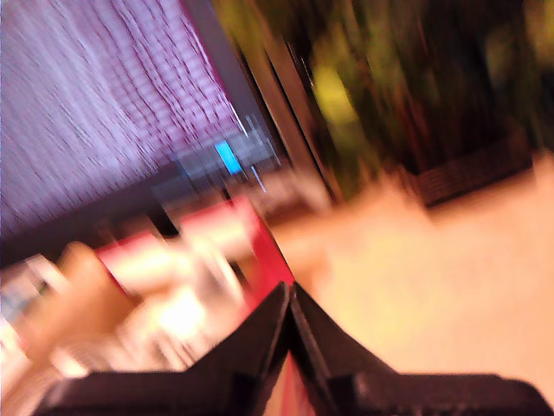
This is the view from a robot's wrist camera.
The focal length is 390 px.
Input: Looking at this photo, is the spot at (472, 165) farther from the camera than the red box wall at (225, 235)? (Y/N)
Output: Y
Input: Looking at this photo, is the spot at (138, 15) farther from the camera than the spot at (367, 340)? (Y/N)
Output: Y
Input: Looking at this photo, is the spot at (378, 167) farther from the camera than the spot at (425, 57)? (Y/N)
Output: Y
